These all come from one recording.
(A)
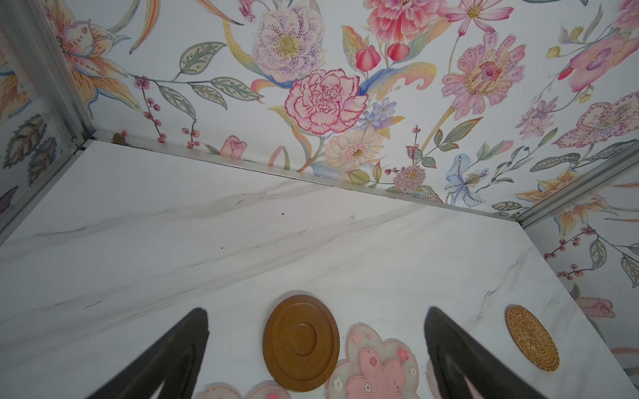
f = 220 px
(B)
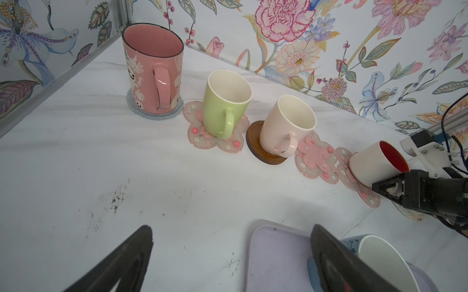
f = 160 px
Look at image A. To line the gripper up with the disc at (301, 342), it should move 0.019m left and 0.224m down.
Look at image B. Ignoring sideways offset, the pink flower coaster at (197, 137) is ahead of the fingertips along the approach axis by 0.240m.
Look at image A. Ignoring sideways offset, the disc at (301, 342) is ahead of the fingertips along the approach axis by 0.132m.
